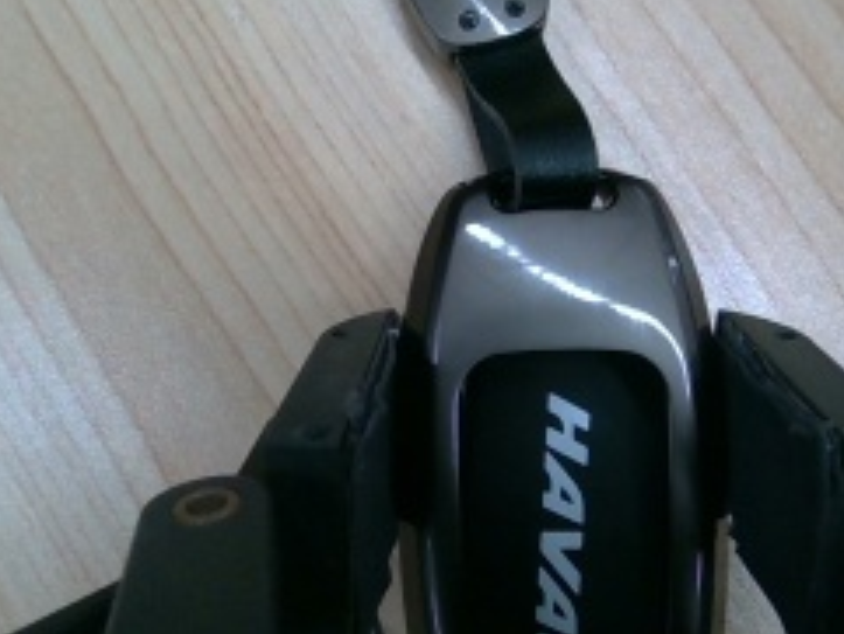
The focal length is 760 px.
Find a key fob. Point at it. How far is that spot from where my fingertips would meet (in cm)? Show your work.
Where the fingertips would meet: at (552, 373), depth ≈ 11.2 cm
Key fob: at (562, 551), depth ≈ 8.2 cm
Ahead = object depth − fingertip depth = 8.2 − 11.2 = -3.0 cm
Right of the fingertips ≈ -0.1 cm
Down from the fingertips ≈ 1.7 cm
Total distance = √(ahead² + right² + down²) = √((-3.0)² + (-0.1)² + 1.7²) = 3.4 cm
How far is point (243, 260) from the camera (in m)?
0.11
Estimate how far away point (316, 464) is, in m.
0.07
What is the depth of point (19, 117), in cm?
11.4
